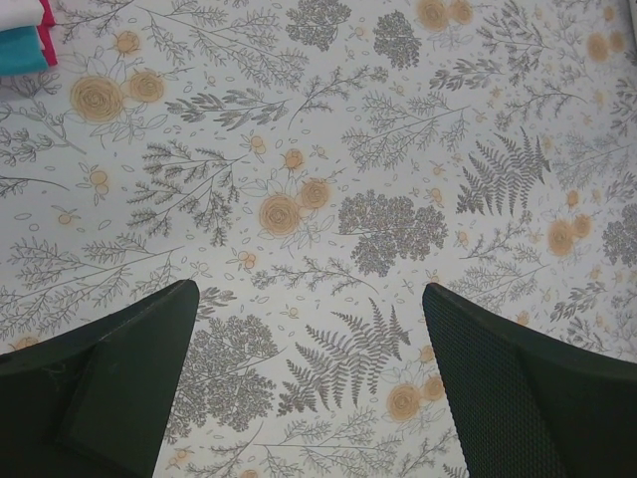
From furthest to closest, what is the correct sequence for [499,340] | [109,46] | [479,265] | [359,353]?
[479,265] > [359,353] > [109,46] > [499,340]

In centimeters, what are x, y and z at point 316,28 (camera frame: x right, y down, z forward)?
(0.5, -21.2, 38.4)

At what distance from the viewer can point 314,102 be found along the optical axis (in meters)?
0.383

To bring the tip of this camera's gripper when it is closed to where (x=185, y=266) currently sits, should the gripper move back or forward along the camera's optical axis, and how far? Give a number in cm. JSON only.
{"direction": "forward", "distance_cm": 19.3}

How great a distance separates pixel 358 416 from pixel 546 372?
358mm

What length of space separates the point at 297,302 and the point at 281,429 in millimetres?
121

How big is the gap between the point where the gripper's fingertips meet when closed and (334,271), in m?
0.240

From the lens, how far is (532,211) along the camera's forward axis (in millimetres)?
475

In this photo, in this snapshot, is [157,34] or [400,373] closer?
[157,34]

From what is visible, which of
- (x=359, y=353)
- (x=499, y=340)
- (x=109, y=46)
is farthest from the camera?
(x=359, y=353)

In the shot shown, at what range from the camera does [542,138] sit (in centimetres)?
48.2

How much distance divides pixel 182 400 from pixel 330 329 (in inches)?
5.89

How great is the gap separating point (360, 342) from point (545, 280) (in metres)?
0.261

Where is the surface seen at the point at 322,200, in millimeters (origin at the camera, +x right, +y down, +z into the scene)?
(12, -41, 385)

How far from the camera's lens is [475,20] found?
45.0 cm

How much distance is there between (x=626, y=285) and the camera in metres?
0.529

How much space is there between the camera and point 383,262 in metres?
0.405

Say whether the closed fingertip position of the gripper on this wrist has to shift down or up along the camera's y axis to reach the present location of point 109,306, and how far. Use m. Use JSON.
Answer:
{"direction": "down", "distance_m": 0.035}

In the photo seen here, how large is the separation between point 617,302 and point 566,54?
1.101 ft

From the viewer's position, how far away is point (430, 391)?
16.65 inches

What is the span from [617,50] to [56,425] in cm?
71.8

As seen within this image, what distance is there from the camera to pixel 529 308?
0.471m

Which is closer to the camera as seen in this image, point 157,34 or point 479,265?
point 157,34

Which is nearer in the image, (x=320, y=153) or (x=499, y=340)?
(x=499, y=340)

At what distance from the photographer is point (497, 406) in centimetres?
8.9

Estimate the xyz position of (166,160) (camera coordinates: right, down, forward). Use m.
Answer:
(-0.125, -0.071, 0.338)

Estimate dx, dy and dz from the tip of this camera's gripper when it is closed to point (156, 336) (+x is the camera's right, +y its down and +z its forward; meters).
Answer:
(-0.043, 0.009, -0.037)
